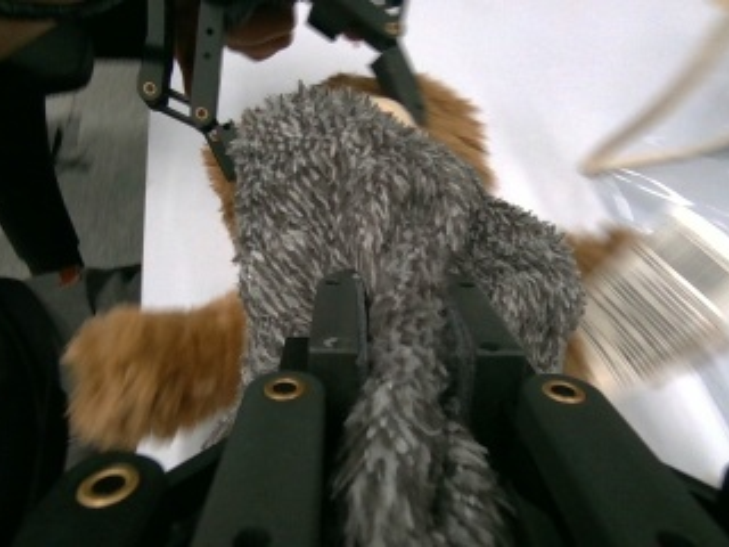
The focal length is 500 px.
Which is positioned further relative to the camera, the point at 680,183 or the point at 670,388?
the point at 680,183

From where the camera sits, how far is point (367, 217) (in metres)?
0.124

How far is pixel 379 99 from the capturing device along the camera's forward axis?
0.236 metres

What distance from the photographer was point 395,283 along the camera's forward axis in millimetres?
105

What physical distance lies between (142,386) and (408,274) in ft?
0.404

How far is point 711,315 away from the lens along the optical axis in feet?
0.518

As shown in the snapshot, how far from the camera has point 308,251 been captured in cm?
12.7

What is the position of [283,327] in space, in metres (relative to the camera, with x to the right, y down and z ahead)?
(-0.020, 0.013, 0.119)

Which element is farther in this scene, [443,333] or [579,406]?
[443,333]

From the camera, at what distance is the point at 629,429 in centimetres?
6.5

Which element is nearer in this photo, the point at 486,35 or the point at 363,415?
the point at 363,415

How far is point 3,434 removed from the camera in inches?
11.50

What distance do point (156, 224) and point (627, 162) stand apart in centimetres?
32.1

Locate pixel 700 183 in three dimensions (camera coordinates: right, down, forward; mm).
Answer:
(225, -60, 338)

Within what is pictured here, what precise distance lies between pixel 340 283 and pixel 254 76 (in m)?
0.352

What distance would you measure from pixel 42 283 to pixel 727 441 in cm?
49.7

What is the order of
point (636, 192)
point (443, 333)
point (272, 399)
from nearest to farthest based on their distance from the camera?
point (272, 399) < point (443, 333) < point (636, 192)

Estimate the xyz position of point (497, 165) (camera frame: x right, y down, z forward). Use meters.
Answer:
(0.093, -0.076, 0.349)

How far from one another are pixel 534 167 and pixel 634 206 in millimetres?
68

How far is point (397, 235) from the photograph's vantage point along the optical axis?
0.395ft

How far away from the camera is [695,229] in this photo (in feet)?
0.522

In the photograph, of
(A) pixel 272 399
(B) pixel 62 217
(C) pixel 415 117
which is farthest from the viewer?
(B) pixel 62 217

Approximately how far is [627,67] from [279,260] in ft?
1.316
